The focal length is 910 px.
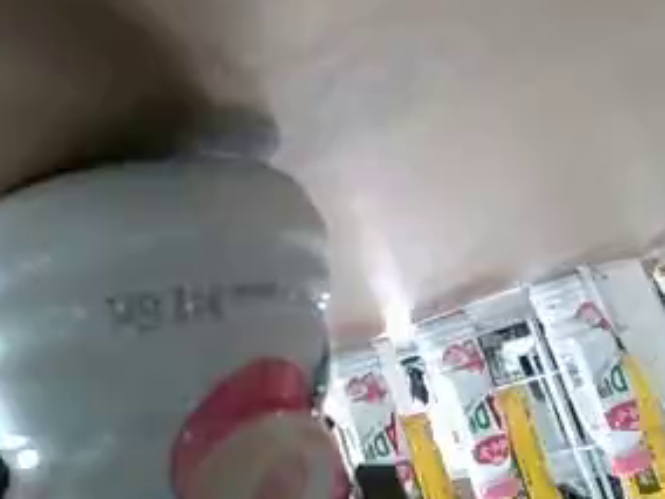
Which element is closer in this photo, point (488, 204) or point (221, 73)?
point (221, 73)

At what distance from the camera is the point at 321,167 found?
0.586ft

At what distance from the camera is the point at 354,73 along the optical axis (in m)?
0.132

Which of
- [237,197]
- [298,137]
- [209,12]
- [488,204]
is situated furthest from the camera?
[488,204]

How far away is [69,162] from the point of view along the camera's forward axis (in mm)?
128

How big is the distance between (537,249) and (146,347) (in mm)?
464

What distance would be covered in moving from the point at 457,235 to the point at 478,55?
21.6 cm

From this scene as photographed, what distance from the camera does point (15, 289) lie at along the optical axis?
0.369 feet

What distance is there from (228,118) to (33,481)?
5.7 centimetres

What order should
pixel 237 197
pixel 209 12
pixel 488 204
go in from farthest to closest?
pixel 488 204 > pixel 237 197 > pixel 209 12

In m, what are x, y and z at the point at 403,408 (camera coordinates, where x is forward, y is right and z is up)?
(1.063, 0.079, -0.181)

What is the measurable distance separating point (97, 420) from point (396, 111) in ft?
0.253

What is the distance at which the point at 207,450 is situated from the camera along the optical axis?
11.2cm

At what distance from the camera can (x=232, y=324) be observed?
4.53 inches

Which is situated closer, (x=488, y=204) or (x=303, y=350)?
(x=303, y=350)

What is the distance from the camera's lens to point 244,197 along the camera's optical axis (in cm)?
12.0

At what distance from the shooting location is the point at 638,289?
100.9 centimetres

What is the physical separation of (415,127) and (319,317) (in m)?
0.057

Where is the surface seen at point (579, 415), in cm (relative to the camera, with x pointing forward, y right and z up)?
(91.9, 23.7, -16.0)

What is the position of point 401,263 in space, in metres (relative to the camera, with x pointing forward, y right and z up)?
(0.396, 0.029, -0.006)

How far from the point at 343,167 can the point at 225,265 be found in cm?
7.3

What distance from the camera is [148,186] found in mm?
115
